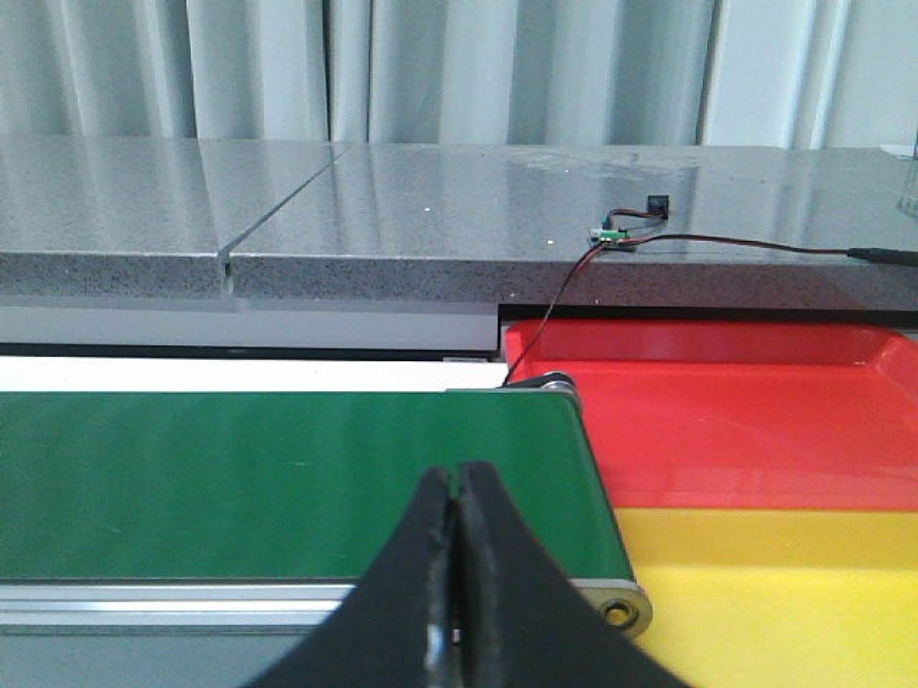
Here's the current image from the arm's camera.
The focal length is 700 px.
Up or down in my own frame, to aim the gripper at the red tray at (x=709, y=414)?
down
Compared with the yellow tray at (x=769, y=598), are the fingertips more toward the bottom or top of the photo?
top
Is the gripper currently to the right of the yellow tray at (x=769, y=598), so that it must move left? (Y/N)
N
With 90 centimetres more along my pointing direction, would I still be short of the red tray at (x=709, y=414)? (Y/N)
N
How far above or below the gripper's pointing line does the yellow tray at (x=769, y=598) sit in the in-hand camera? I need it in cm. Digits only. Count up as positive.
-17.9
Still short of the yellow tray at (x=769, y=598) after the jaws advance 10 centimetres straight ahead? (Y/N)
Y
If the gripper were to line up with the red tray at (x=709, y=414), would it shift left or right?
right
